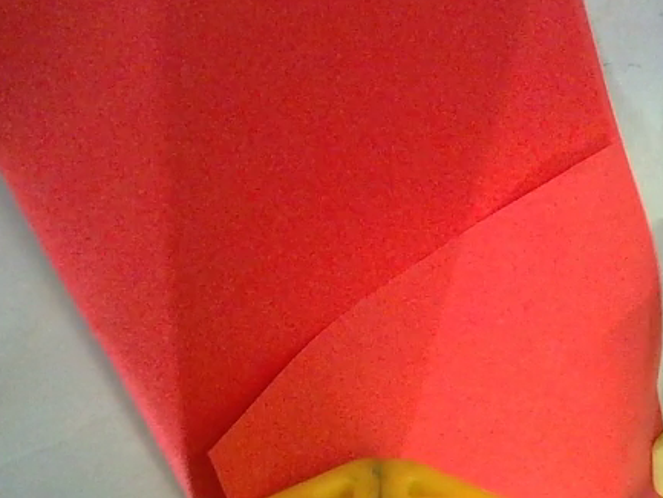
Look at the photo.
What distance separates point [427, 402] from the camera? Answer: Around 99mm.
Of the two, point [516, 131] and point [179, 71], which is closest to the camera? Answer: Point [179, 71].
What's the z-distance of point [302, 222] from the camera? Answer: Around 84mm.
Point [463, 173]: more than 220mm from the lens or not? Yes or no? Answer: No.
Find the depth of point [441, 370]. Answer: Around 100mm.
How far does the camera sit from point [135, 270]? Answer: Around 73mm.
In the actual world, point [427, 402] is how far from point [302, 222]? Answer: Around 38mm.
